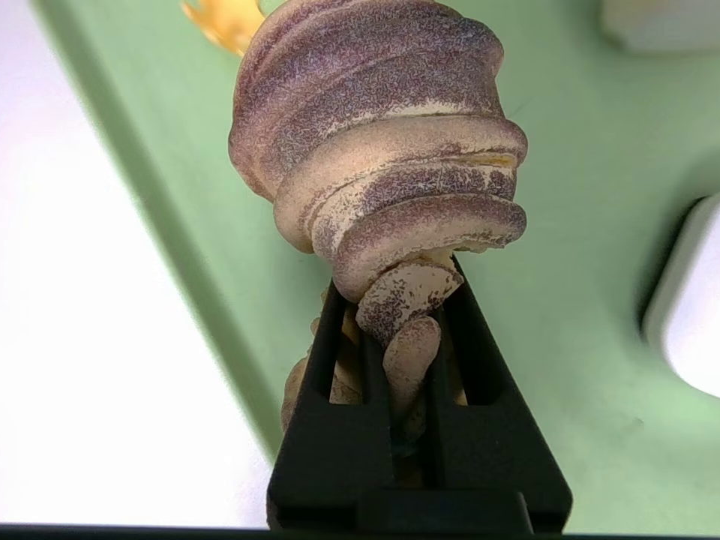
Prompt: Which is farther out, the striped beige-and-purple bread loaf at [381, 143] or pixel [512, 281]?
Response: Pixel [512, 281]

Prompt: Which is farther out, pixel [122, 157] or pixel [433, 226]?
Response: Pixel [122, 157]

Prompt: If I'm looking through this camera, how far away is pixel [1, 124]? Report lengths in centimetres.
Response: 17.3 cm

Prompt: Estimate, in the real 3D scene, the distance from the striped beige-and-purple bread loaf at [381, 143] to pixel [70, 258]. Report lengths in centimetres.
Response: 13.5 cm

Prompt: Checking: how far is pixel [538, 232] from my camera right now? Report lengths in centimetres.
Response: 17.0 cm

Prompt: From where this photo was taken, how far away is pixel [70, 258]? Report lengths in centimetres.
Response: 17.5 cm

Prompt: If you measured straight from pixel [122, 157] to pixel [433, 226] with a ruler, what would you get? Report lengths in centimetres.
Response: 12.3 cm

